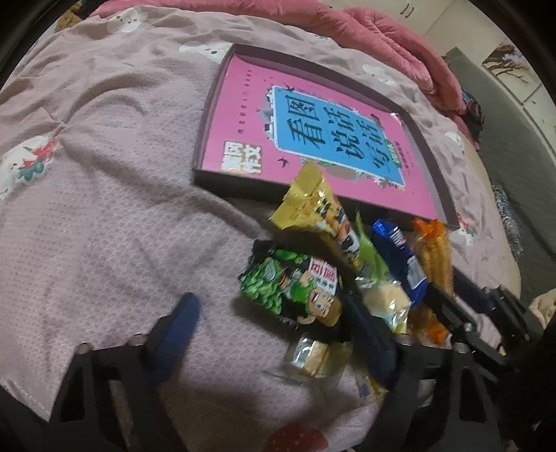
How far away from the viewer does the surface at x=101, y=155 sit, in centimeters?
10.5
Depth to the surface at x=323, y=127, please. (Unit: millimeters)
206
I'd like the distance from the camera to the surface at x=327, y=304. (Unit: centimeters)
10.3
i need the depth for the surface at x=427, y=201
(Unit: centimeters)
23.3
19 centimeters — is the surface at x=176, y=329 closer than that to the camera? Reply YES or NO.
YES
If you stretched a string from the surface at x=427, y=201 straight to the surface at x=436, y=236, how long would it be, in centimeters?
14.9
